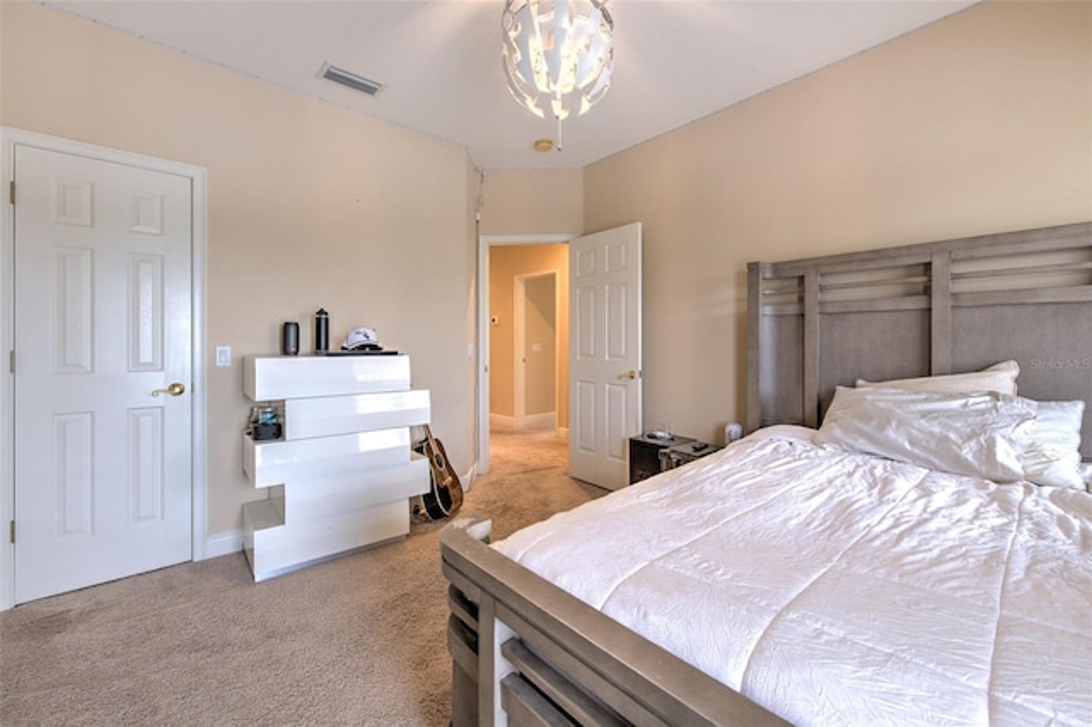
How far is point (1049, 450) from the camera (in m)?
1.672
